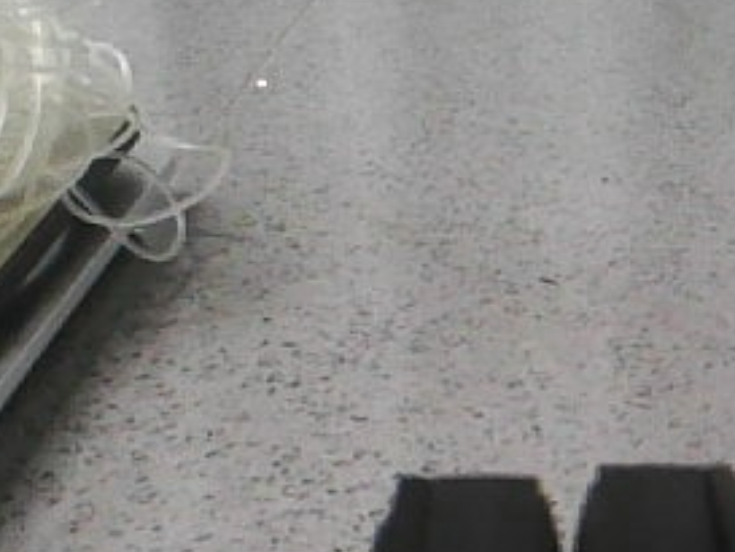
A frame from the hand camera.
<question>how far is the surface at (x=181, y=432) from the surface at (x=475, y=335) in real life
[cm]</question>
<answer>About 7.8 cm, straight-line.</answer>
<question>how far is the surface at (x=133, y=402) from the surface at (x=173, y=92) in real life
[cm]</question>
<answer>About 22.5 cm, straight-line.</answer>
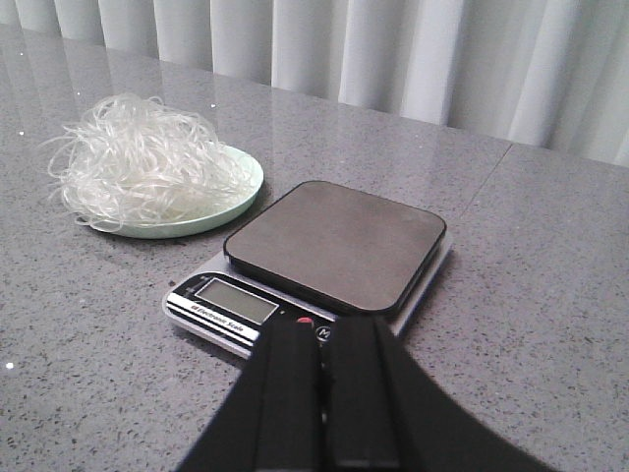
<question>how far is the surface at (x=537, y=227) from the surface at (x=19, y=58) in real life
[cm]</question>
<answer>About 90.0 cm, straight-line.</answer>
<question>how far is the surface at (x=505, y=193) from the surface at (x=600, y=310) in real life
[cm]</question>
<answer>About 18.8 cm, straight-line.</answer>
